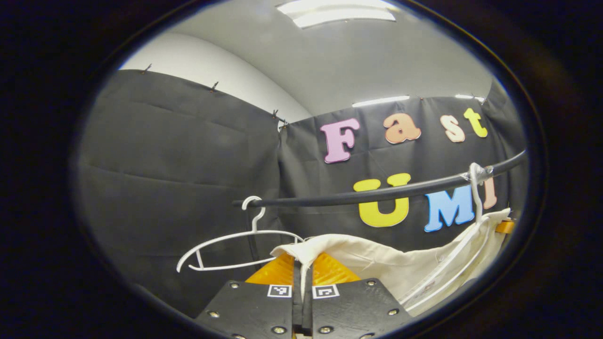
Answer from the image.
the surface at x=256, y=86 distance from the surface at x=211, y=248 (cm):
173.9
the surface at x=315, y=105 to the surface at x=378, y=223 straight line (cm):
222.9
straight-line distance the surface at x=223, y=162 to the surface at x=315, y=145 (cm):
61.5
